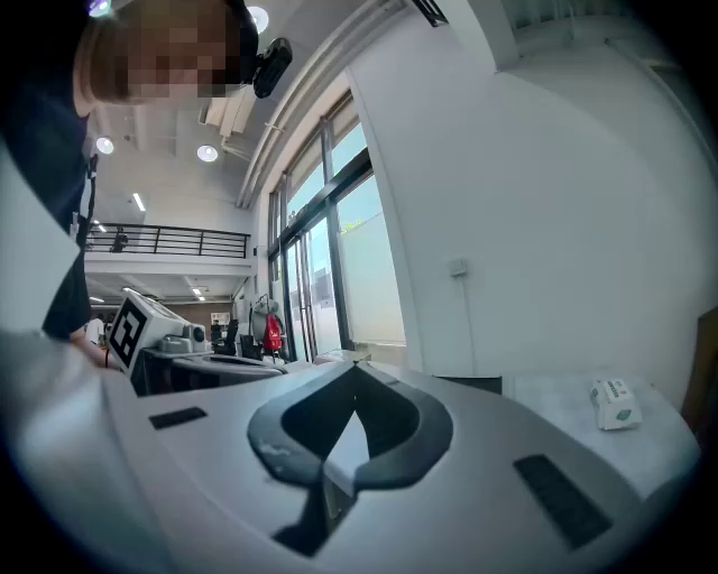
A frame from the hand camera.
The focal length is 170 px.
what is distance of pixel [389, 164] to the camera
About 1086 mm
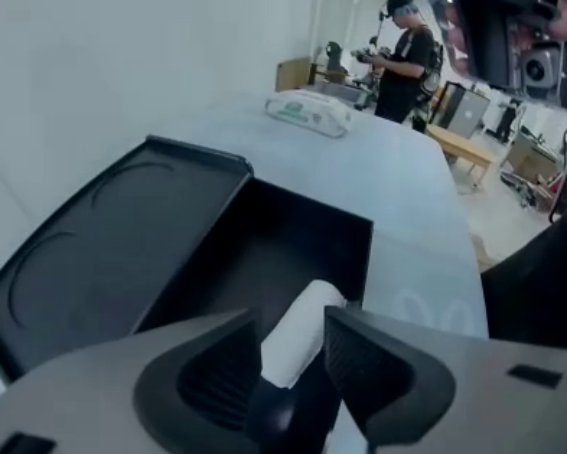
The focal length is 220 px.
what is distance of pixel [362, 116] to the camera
About 523 mm
